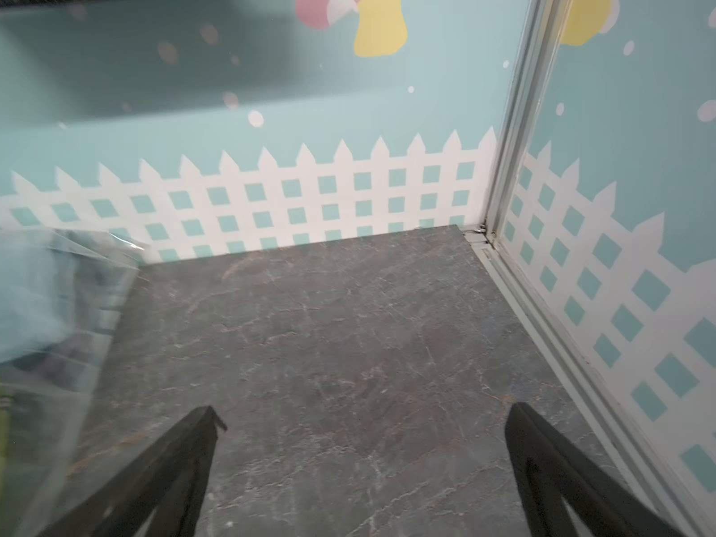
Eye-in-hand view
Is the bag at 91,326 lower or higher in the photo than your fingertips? higher
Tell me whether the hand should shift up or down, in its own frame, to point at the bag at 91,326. down
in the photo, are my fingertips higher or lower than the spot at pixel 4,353 lower
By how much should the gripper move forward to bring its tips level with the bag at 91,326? 23.0 cm
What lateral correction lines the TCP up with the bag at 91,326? left 33.3 cm
